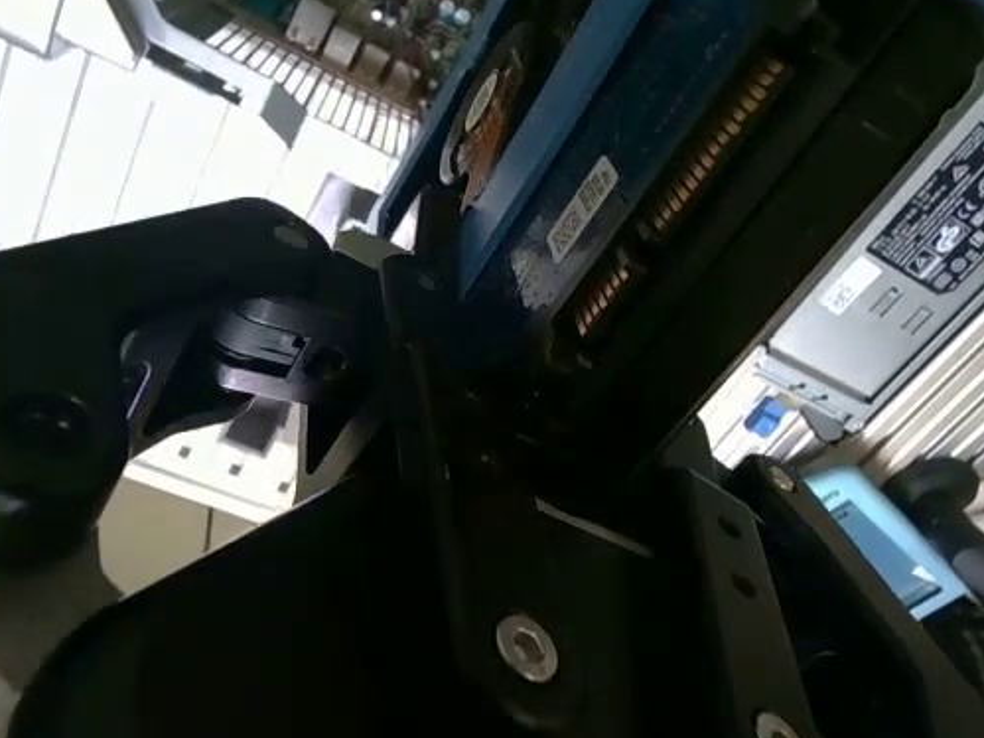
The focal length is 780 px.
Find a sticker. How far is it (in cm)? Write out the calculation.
Position in the image: (596, 186)
Edge pixels: (550, 253), (611, 166)
Size in pixels = sqrt((611 - 550)^2 + (253 - 166)^2) = 106 px
True size ≈ 1.5 cm
Depth = focal length * true size / size in pixels = 780 * 1.5 / 106 = 11.0 cm
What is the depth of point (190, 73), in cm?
29.9
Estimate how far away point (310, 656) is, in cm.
6.7
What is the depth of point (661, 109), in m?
0.102
